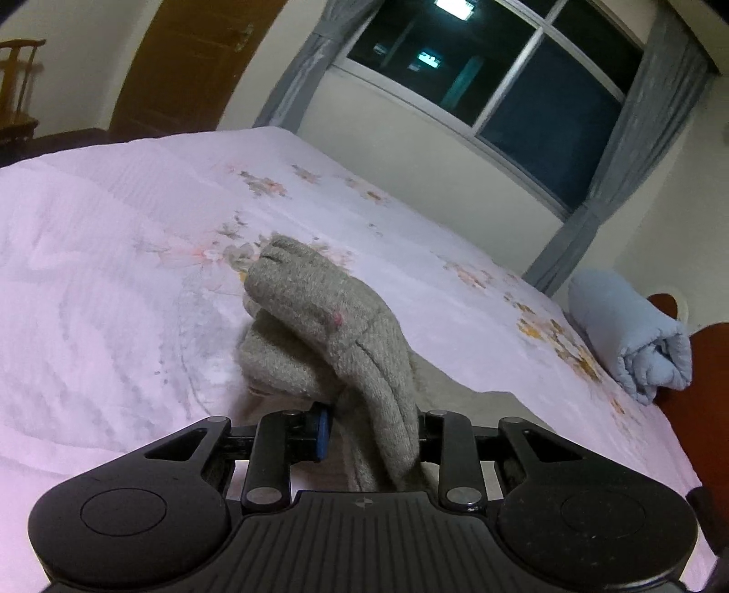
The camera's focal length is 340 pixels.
Q: If you measured from the camera, would point (227, 277) or point (115, 335) be closer?
A: Point (115, 335)
Q: How far does point (258, 252) lie from the point of view of this shot? Roughly is fine.
A: About 39 centimeters
Q: Find the depth of point (657, 286). Roughly is fine.
A: About 134 centimeters
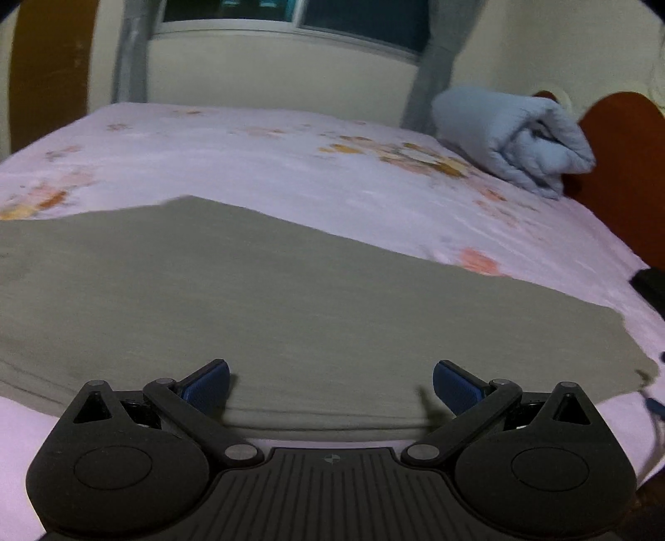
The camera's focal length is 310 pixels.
Q: If you measured from the camera, would point (299, 119) or point (491, 262) be closer?
A: Point (491, 262)
Q: How far does point (373, 62) lie from the point of view of this shot? Roughly is fine.
A: About 139 centimeters
Q: Find the depth of point (294, 237). Roughly is fine.
A: About 29 centimeters
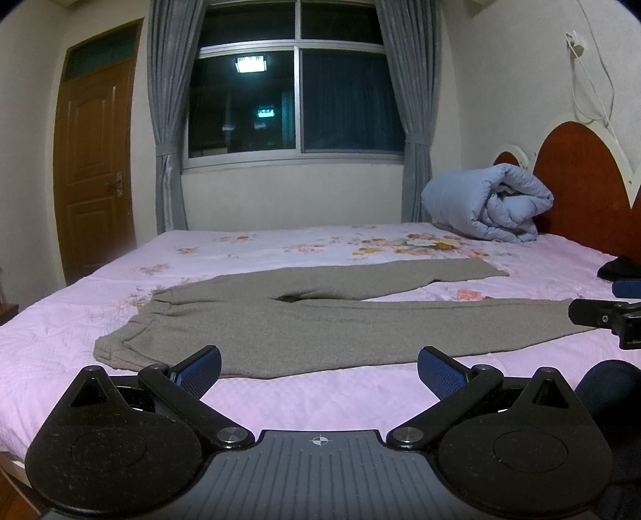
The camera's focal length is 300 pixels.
Q: If you measured from the camera, would point (99, 395) or point (437, 164) be closer?
A: Point (99, 395)
Q: How far does point (359, 355) lie from the point of view of this shot? Roughly is fine.
A: About 36 centimeters
Q: Find the depth of point (121, 199). Roughly is fine.
A: About 174 centimeters
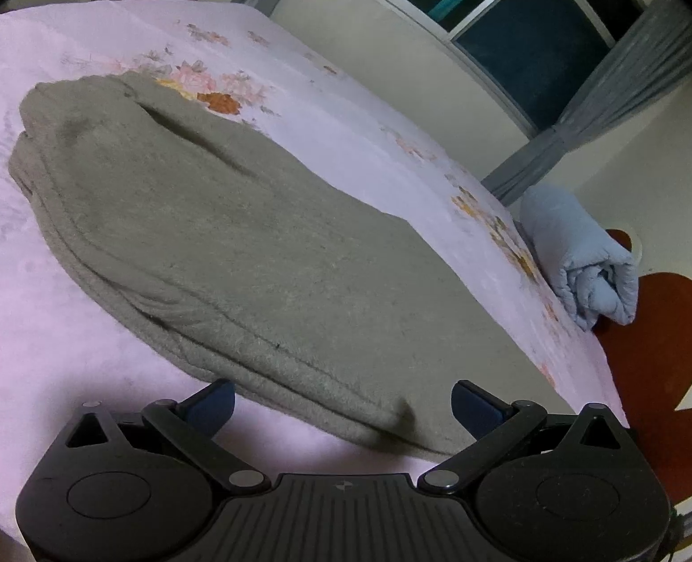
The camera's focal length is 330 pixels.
Q: If you measured from the camera, would point (106, 364) or point (427, 53) be closer?
A: Point (106, 364)
Q: How far does point (353, 399) lie from the point of view of this shot? Roughly is fine.
A: About 18 centimeters
Q: Find the depth of point (611, 221). Roughly is fine.
A: About 138 centimeters
